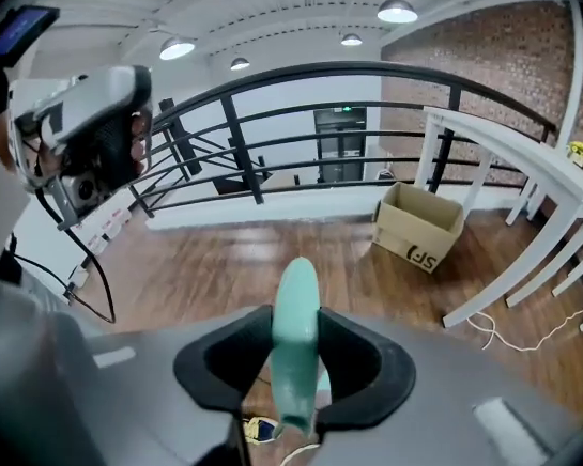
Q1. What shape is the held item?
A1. It is long and rounded, with a tapered top.

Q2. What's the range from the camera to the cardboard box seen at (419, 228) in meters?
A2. 0.64 meters

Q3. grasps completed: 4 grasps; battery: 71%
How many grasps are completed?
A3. 4 grasps have been completed.

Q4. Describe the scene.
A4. A gripper holds a pale green, elongated object above a wooden floor. Beyond it are a black metal railing, an open cardboard box and a white table. Lamps hang from the ceiling, and there is a brick wall on the right.

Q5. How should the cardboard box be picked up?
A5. Hold it by two opposite sides and keep it upright, since its top is open.

